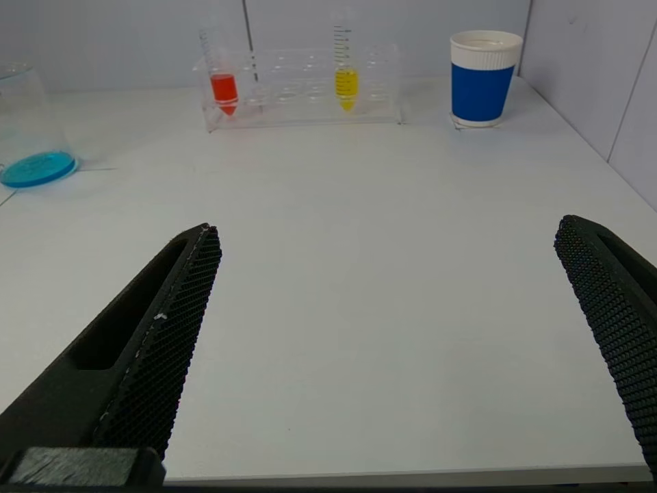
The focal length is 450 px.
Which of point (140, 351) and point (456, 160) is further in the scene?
point (456, 160)

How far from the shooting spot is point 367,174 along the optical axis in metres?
0.442

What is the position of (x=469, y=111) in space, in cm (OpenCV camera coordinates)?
(16.1, -15.4, 50.3)

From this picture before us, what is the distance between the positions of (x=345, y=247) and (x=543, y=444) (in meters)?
0.193

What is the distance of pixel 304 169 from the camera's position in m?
0.458

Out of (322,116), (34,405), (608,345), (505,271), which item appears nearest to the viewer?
(34,405)

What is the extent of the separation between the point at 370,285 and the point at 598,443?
161 millimetres

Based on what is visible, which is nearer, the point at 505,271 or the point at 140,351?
the point at 140,351

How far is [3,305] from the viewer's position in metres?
0.325

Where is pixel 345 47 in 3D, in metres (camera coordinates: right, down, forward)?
(0.020, -0.224, 0.503)

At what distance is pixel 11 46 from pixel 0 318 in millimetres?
549

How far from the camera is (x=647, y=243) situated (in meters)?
0.329

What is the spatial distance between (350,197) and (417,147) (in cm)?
12.4

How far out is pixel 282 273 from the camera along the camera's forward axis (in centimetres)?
33.0

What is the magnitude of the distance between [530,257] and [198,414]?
250 millimetres

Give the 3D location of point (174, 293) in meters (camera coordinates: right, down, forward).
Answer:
(-0.033, 0.010, 0.097)

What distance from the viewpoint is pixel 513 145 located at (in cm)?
47.2

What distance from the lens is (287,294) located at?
0.312 m

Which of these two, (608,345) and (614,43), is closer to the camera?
(608,345)

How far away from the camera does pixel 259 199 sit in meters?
0.416

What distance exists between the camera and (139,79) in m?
0.695

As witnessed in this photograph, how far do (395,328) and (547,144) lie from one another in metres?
0.317

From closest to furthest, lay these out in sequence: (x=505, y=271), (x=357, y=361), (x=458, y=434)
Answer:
(x=458, y=434)
(x=357, y=361)
(x=505, y=271)
